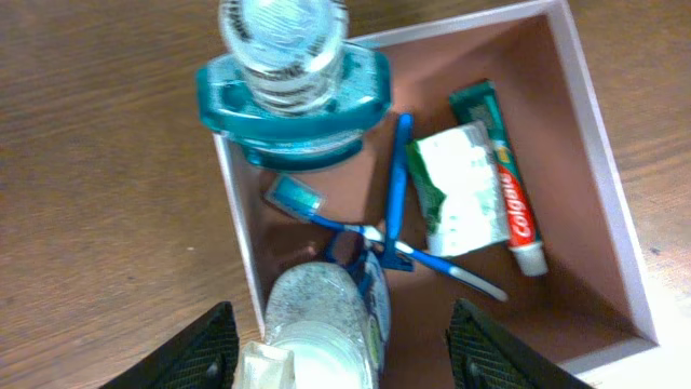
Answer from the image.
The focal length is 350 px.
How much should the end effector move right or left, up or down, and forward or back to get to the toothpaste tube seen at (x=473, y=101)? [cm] 9.6 cm right, then 2.0 cm up, then 19.6 cm forward.
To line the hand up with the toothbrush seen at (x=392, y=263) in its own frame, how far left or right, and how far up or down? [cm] 3.3 cm right, then 8.2 cm down.
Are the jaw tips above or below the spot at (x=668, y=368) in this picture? Above.
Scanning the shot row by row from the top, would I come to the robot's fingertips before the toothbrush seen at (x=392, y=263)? No.
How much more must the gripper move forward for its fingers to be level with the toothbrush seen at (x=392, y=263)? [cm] 13.4 cm.
